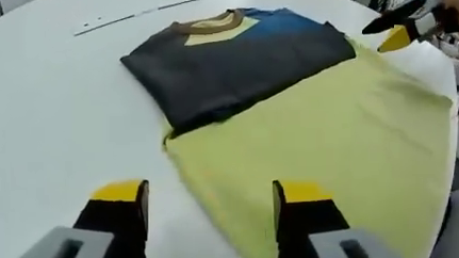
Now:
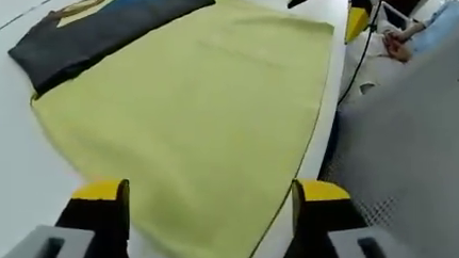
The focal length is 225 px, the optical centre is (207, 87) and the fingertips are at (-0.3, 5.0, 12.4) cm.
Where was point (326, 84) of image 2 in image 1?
[447, 168]
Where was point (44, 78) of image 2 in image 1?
[187, 116]
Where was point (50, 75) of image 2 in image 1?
[195, 113]
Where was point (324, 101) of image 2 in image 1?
[445, 187]
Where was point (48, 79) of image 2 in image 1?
[192, 118]
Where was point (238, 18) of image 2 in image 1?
[380, 81]
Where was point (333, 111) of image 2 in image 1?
[448, 196]
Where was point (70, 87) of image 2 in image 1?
[217, 133]
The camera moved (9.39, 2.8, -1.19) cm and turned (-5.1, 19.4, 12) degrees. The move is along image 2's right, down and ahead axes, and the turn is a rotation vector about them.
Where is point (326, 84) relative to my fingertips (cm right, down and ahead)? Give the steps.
Match in image 1: (447, 168)
Lens distortion: too large to triangulate
Depth by eye ≈ 23.5 cm
Right of the camera ≈ 13.7 cm
Down from the camera ≈ -0.3 cm
From the fingertips = (right, down, depth) - fingertips = (13.7, -0.3, 23.5) - (-0.3, 5.0, 12.4) = (14.0, -5.3, 11.1) cm
Would closing now pinch that exact spot? no
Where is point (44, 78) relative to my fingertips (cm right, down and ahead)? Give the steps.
Match in image 1: (187, 116)
Lens distortion: too large to triangulate
Depth by eye ≈ 20.1 cm
Right of the camera ≈ -18.1 cm
Down from the camera ≈ -1.0 cm
From the fingertips = (right, down, depth) - fingertips = (-18.1, -1.0, 20.1) - (-0.3, 5.0, 12.4) = (-17.8, -6.0, 7.7) cm
Would closing now pinch that exact spot? no
